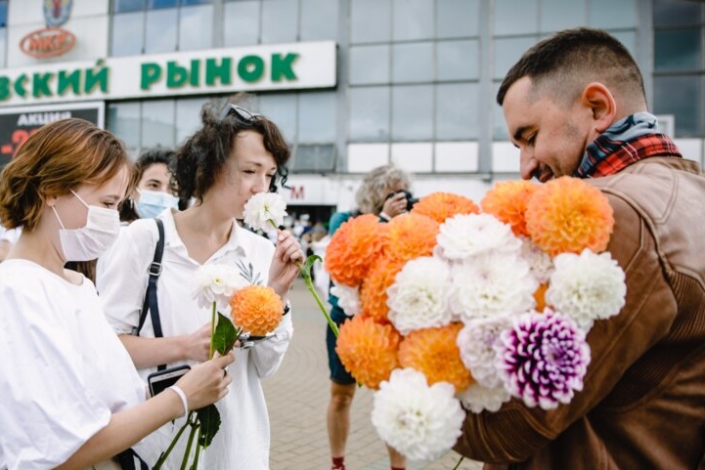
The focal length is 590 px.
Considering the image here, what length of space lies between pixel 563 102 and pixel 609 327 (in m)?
0.62

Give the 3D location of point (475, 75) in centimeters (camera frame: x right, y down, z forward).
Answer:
(465, -611, 2311)

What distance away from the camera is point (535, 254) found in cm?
122

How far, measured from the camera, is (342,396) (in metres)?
4.22

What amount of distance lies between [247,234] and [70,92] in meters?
26.8

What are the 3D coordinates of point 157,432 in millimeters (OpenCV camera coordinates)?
(-697, 707, 2076)

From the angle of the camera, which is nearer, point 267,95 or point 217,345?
point 217,345

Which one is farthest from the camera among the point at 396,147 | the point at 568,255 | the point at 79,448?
the point at 396,147

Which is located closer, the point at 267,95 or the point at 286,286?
the point at 286,286

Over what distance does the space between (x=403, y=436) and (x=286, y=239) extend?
121cm

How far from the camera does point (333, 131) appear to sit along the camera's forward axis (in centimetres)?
2384

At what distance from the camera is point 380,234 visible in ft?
4.26

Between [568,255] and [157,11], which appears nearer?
[568,255]

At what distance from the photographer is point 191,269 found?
2253 mm

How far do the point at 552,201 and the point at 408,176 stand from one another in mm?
3652

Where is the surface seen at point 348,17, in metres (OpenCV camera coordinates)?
(-0.19, -8.86, 23.97)

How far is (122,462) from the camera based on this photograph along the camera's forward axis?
1.78 metres

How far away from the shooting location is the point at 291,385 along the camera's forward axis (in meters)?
7.50

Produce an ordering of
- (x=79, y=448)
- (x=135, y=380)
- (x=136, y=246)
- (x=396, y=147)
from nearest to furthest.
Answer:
(x=79, y=448), (x=135, y=380), (x=136, y=246), (x=396, y=147)

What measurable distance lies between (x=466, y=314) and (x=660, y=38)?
24.9 m

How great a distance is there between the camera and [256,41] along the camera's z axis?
965 inches

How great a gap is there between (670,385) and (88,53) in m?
28.9

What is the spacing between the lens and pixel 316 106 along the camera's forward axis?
24.0 metres
